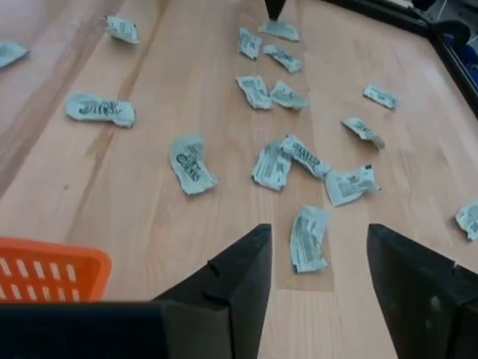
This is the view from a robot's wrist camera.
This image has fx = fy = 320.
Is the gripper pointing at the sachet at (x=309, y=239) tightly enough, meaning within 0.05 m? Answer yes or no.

no

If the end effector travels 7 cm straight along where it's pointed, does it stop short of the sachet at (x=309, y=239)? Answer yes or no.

yes

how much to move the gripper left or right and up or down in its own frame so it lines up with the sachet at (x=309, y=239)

right 0.006 m, down 0.078 m

